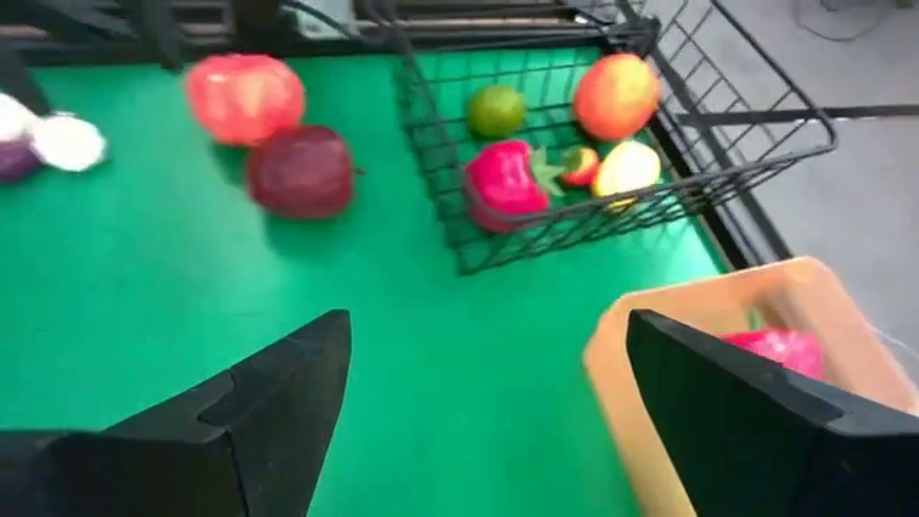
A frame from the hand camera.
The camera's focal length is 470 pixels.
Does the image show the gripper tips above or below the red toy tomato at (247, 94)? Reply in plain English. In the image, the gripper tips are below the red toy tomato at (247, 94).
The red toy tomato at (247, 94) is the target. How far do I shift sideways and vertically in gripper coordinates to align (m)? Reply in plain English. Aligning the claw with the red toy tomato at (247, 94) in the gripper's own frame takes 0.161 metres left and 0.047 metres up.
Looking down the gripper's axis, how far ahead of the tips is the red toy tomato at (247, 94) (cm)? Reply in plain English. The red toy tomato at (247, 94) lies ahead of the gripper tips, along the gripper axis, by 25.6 centimetres.
